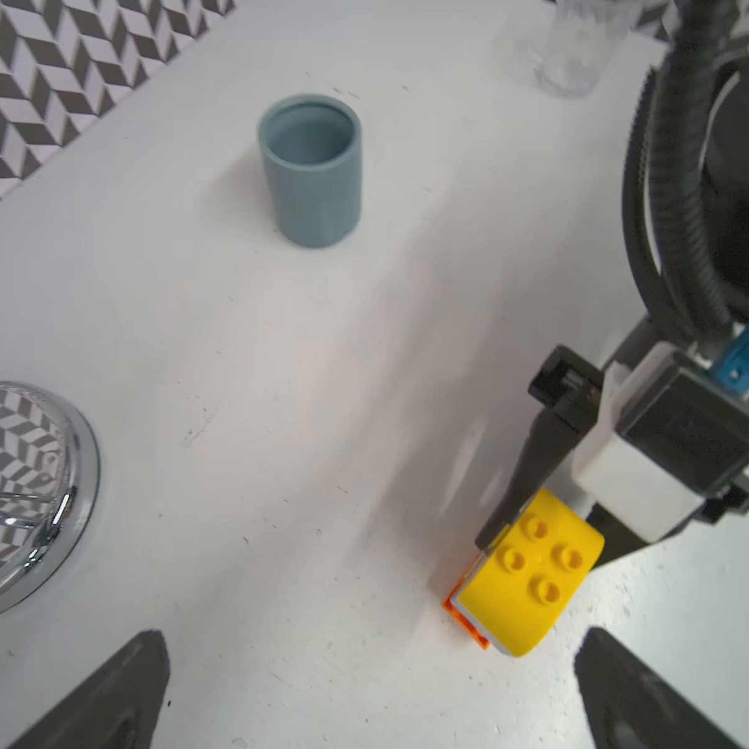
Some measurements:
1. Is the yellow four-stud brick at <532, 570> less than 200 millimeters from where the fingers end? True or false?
true
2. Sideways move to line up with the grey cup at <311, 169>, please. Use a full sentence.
Measured sideways from the fingers, the position of the grey cup at <311, 169> is 2.1 centimeters left.
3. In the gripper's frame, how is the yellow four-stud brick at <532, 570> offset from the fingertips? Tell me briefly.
Move 8.0 centimeters right, 5.4 centimeters down and 6.7 centimeters forward.
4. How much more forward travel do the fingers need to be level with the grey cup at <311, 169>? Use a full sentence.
Looking down the gripper's axis, the fingertips are behind the grey cup at <311, 169> by 25.3 centimeters.
